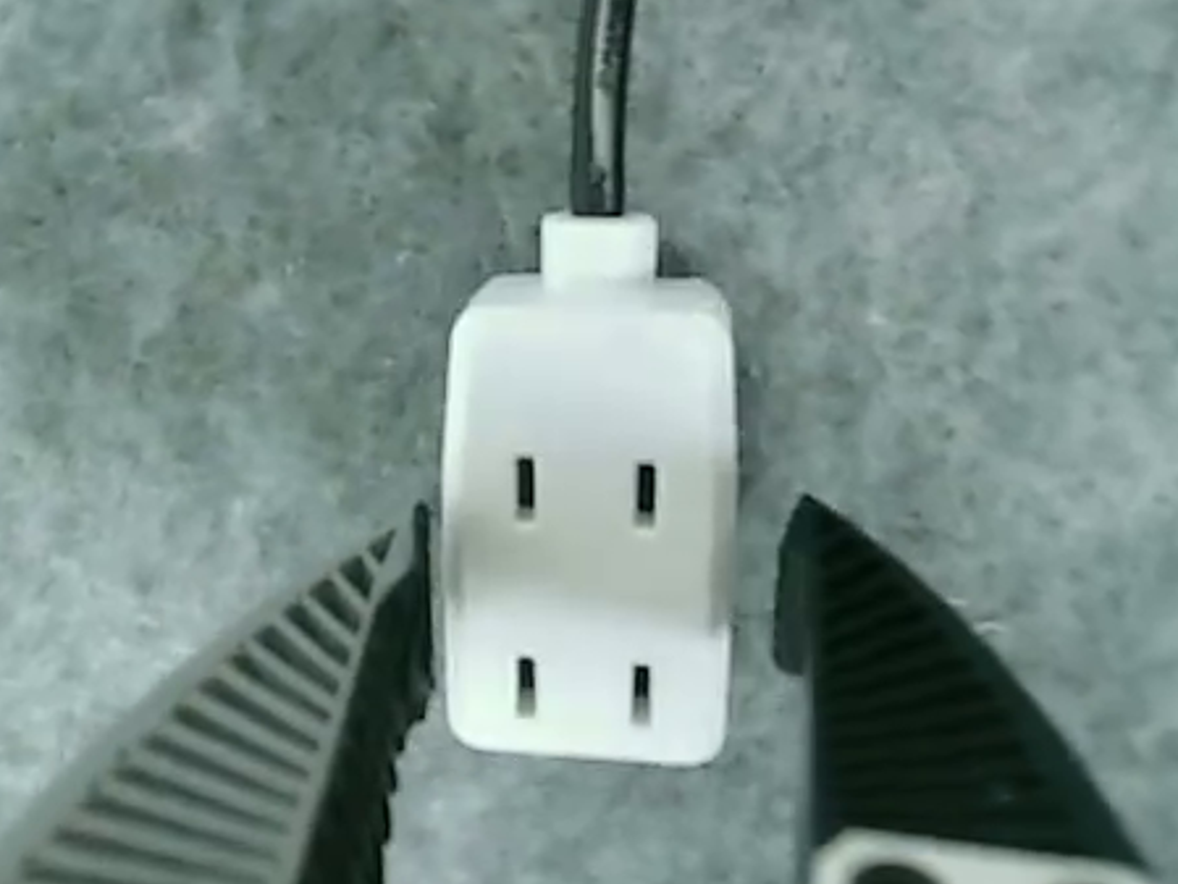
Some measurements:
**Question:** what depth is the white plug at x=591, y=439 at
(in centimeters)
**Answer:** 11.5 cm

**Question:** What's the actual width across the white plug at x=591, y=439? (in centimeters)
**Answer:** 2.8 cm

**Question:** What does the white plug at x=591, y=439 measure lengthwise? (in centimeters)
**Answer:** 5.4 cm

